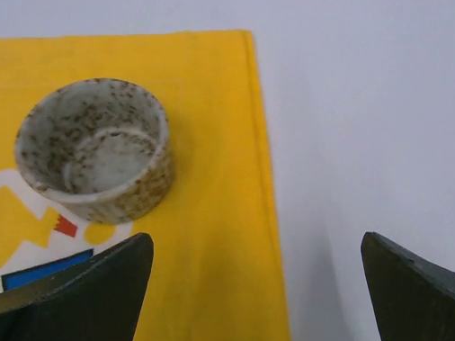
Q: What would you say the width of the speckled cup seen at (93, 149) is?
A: 3.0 inches
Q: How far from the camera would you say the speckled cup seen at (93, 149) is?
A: 8.1 inches
